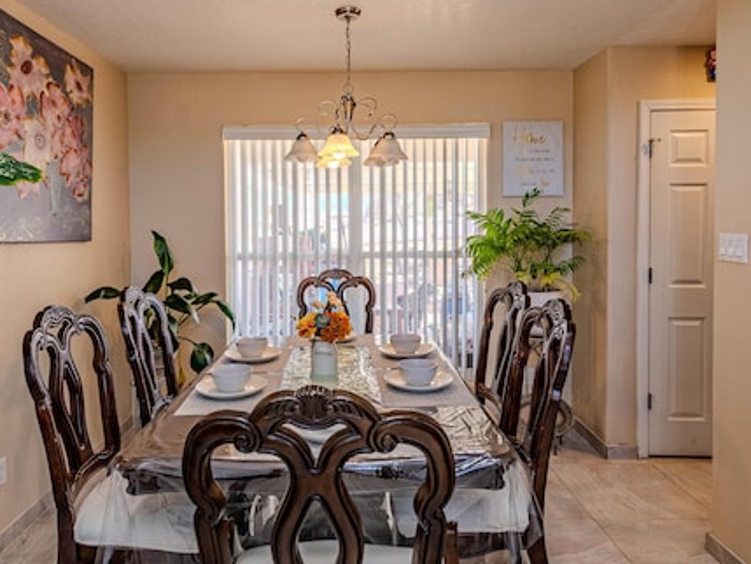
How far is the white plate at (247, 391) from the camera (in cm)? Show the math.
Endpoints: (194, 387), (265, 387)
Real size ≈ 25.9 cm
Apparent size = 265 − 194 = 71 px
Focal length ≈ 660 px
Distance = focal length × real size ÷ apparent size = 660 × 25.9 ÷ 71 = 240.8 cm
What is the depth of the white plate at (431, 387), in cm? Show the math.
Endpoints: (384, 380), (453, 382)
Real size ≈ 25.8 cm
Apparent size = √((453 − 384)² + (382 − 380)²) = 69 px
Distance = focal length × real size ÷ apparent size = 660 × 25.8 ÷ 69 = 246.8 cm
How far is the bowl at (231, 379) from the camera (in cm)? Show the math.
Endpoints: (211, 375), (251, 375)
Real size ≈ 13.9 cm
Apparent size = 251 − 211 = 40 px
Distance = focal length × real size ÷ apparent size = 660 × 13.9 ÷ 40 = 229.3 cm
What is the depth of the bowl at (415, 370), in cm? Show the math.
Endpoints: (399, 368), (437, 368)
Real size ≈ 13.9 cm
Apparent size = 437 − 399 = 38 px
Distance = focal length × real size ÷ apparent size = 660 × 13.9 ÷ 38 = 241.4 cm
